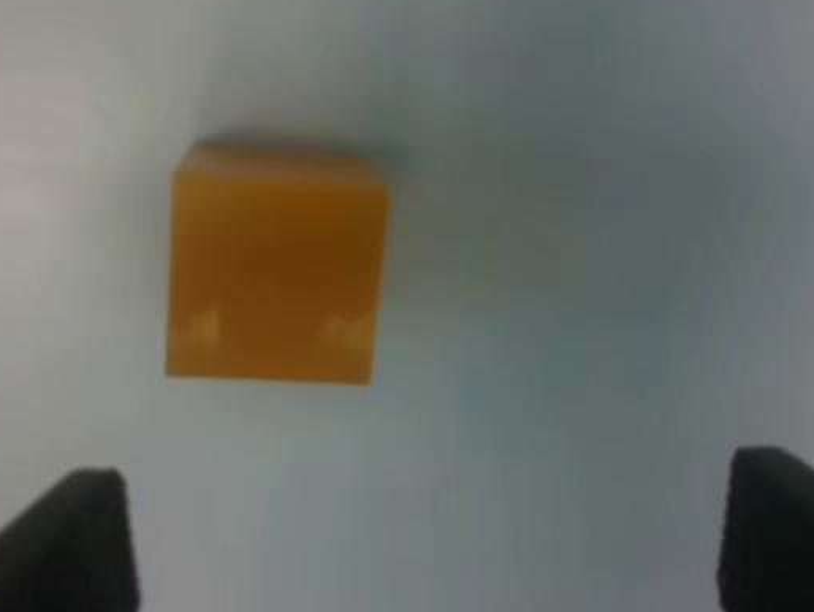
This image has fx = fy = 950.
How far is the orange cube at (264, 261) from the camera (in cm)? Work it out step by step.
True size ≈ 3.8 cm
Edges: (172, 258), (380, 266)
Size in pixels = √((380 − 172)² + (266 − 258)²) = 208 px
Distance from the camera = focal length × true size ÷ size in pixels = 950 × 3.8 ÷ 208 = 17.4 cm
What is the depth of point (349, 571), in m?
0.235
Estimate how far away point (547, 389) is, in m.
0.230
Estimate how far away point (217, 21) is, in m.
0.204
